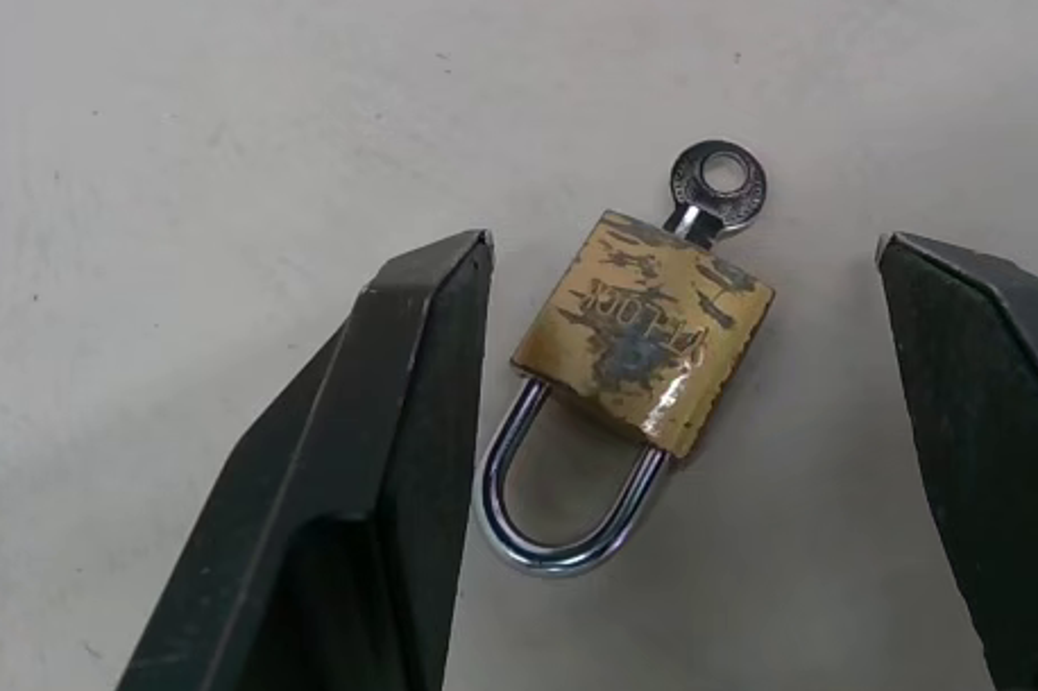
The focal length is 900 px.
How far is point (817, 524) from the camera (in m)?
0.10
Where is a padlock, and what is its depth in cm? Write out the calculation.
Pixel: (642, 334)
Opposite edges: (507, 561), (751, 155)
Size in the image = √((751 - 507)² + (561 - 155)²) = 474 px
Physical size ≈ 5.9 cm
Depth = focal length × physical size / size in the image = 900 × 5.9 / 474 = 11.2 cm
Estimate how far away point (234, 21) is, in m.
0.15
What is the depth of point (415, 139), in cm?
13.1
